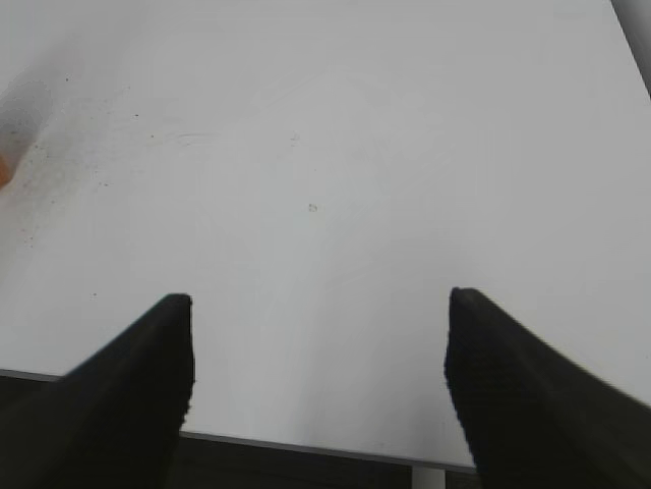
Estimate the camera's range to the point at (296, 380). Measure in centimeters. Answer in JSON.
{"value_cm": 33.8}
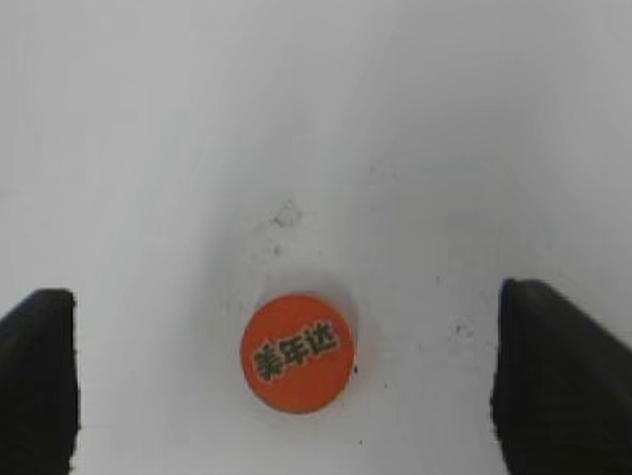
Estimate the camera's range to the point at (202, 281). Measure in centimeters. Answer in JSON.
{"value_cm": 21.8}
